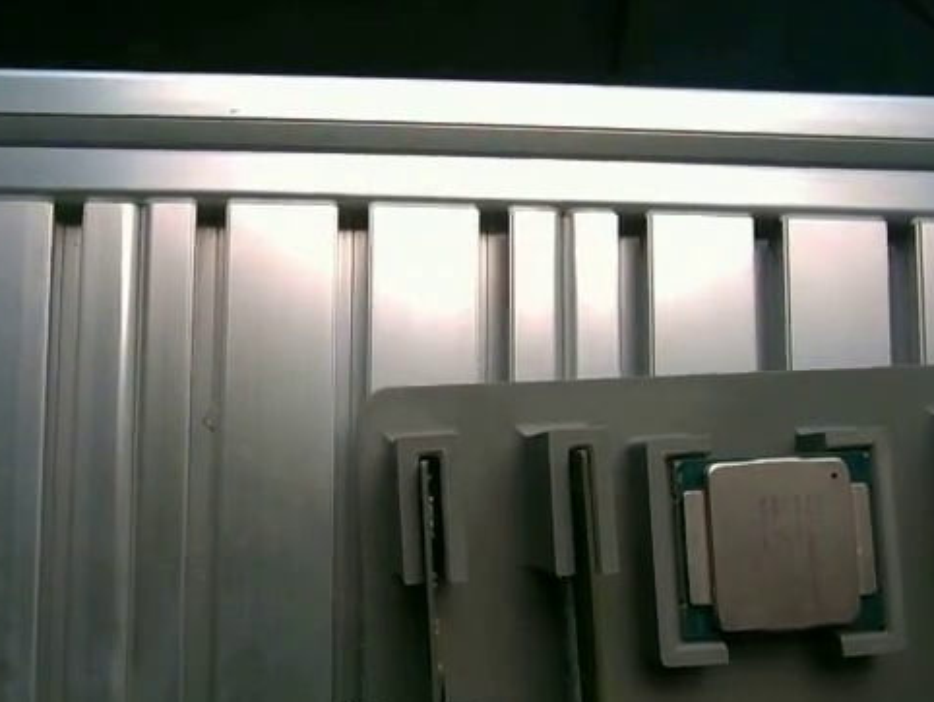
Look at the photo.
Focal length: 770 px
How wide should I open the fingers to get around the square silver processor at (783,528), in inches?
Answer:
around 1.5 in
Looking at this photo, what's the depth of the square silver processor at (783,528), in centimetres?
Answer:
around 19.1 cm
